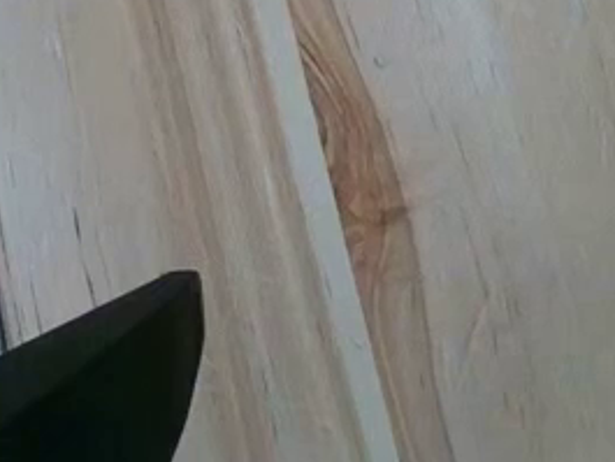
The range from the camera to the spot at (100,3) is 19.8 cm.
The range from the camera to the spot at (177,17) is 19.1 cm.
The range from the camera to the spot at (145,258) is 18.8 cm.
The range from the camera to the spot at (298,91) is 18.0 cm.
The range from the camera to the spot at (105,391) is 8.3 cm.
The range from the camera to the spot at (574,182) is 15.9 cm.
